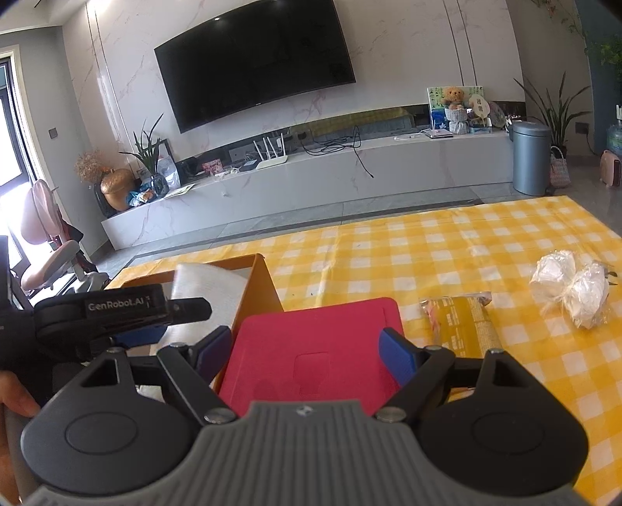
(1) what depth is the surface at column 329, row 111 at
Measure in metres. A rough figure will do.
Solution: 1.58 metres.
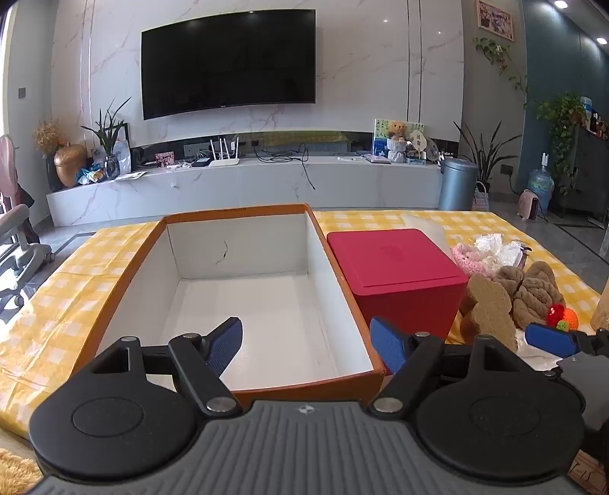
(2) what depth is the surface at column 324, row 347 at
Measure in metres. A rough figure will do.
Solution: 0.30 metres.
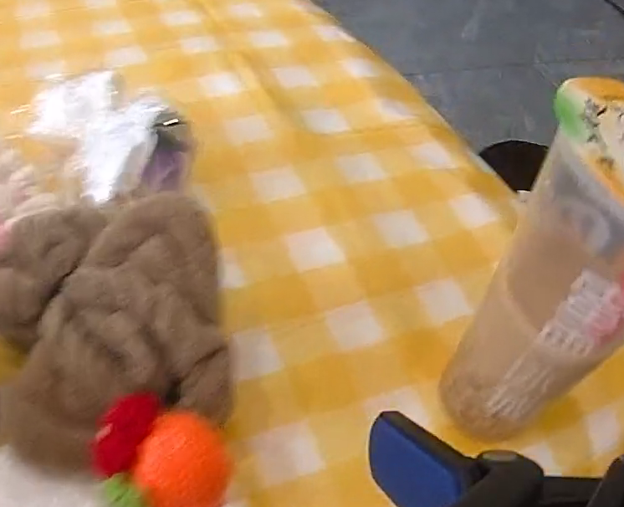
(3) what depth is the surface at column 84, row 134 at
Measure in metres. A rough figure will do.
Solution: 0.33 metres.
